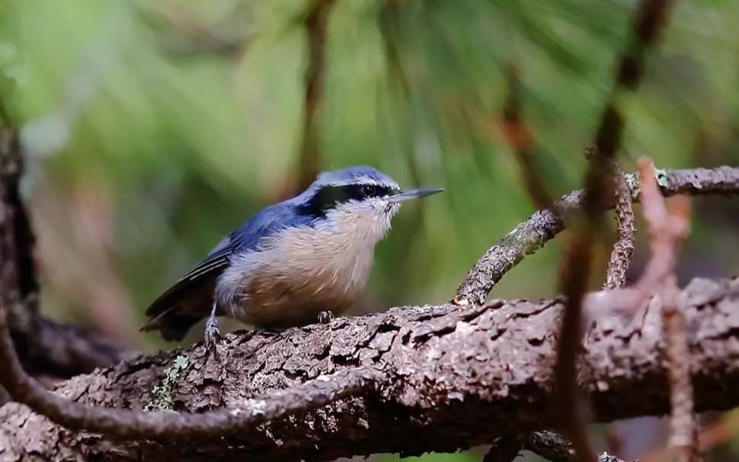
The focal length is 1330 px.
How far into the scene is the bird, counting from the camera? Answer in meters. Leave out the unit. 0.502
To pick up the bird, how wide is it across? Answer in meters. Leave out the unit. 0.050
how big is the bird lengthwise
Answer in meters. Leave out the unit. 0.129
